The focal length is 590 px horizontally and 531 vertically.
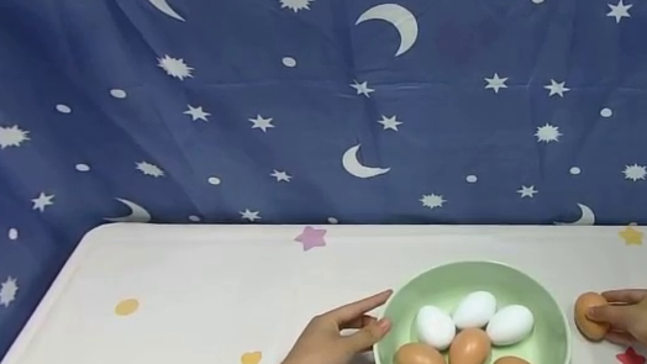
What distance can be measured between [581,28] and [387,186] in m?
0.352

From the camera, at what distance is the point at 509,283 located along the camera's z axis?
2.244 feet

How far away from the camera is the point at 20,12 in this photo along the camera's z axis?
659 millimetres

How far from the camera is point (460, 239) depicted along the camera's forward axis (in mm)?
810

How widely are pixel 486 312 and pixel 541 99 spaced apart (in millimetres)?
284

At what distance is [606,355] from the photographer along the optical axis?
2.122 ft

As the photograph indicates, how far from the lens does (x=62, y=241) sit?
892 mm

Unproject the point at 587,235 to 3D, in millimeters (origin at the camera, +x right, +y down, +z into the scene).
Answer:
(370, 91, 796)

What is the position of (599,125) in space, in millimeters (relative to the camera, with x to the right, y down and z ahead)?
(329, -73, 663)

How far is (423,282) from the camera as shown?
71.4cm

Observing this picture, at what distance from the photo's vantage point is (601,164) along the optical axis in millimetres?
714

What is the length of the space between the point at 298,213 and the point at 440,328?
290mm

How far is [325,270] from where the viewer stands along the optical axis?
2.613 feet

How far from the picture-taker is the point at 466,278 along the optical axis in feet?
2.297

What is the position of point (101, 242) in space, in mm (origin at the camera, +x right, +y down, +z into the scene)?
(-280, 85, 910)

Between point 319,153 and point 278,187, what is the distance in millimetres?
96
